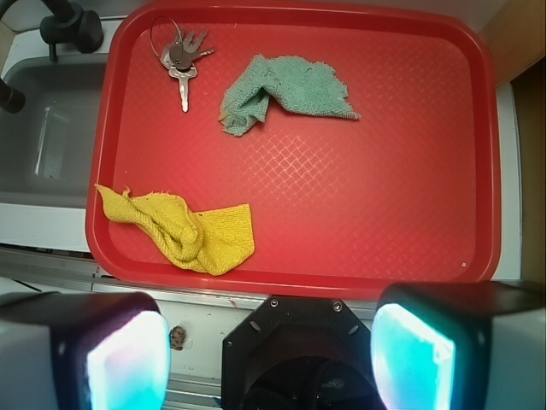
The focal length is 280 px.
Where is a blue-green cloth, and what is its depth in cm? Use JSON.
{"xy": [286, 90], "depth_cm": 29.8}
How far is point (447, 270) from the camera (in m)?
0.28
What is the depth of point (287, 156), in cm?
29.7
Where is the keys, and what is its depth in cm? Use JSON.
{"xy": [181, 59], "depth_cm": 30.9}
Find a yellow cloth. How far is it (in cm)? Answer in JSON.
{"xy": [193, 230], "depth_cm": 27.2}
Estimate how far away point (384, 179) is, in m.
0.29
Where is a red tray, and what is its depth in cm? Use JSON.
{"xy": [358, 231], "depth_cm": 28.9}
